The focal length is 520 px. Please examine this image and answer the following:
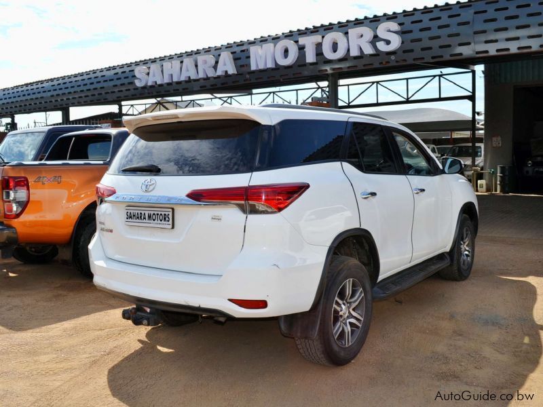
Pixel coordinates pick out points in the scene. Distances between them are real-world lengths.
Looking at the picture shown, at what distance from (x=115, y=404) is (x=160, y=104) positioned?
18174 mm

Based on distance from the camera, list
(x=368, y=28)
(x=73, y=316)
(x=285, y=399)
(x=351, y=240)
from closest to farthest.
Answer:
(x=285, y=399)
(x=351, y=240)
(x=73, y=316)
(x=368, y=28)

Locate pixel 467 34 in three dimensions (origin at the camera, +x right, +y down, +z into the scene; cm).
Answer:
(403, -346, 1066)

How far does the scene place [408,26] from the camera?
11.4 m

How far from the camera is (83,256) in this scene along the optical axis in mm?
6082

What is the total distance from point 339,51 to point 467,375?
32.3 feet

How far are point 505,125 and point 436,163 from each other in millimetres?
14386

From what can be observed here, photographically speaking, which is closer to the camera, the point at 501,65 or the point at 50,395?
the point at 50,395

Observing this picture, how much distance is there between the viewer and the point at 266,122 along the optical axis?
3324 mm

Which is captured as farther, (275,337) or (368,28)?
(368,28)

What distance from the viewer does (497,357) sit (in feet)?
12.6

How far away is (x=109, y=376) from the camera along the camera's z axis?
363 centimetres

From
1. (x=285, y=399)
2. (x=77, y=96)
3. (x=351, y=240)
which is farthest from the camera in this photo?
(x=77, y=96)

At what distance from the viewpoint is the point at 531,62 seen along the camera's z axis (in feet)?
57.0

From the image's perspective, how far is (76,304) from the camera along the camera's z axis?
5.38 meters

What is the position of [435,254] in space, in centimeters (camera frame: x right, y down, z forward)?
(165, 52, 523)

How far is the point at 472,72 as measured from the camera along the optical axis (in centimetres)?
1552

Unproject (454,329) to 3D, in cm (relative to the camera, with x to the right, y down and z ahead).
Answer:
(156, 108, 444)

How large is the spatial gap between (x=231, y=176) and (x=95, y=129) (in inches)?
180

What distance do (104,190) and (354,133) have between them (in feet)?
6.47

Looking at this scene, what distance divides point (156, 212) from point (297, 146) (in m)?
1.04

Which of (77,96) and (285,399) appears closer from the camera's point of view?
(285,399)

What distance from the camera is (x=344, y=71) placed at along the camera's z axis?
43.0ft
